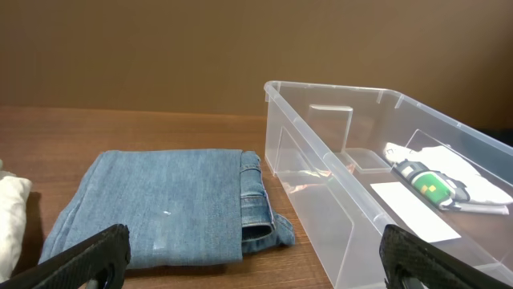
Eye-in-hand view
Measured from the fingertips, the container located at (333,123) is 16.9 in away.
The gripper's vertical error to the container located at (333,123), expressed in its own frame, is 4.2 in down.
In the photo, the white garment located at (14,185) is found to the left of the gripper.
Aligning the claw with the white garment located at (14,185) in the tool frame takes 11.0 in left and 3.9 in down.
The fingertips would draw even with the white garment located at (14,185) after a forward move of 6.9 in.
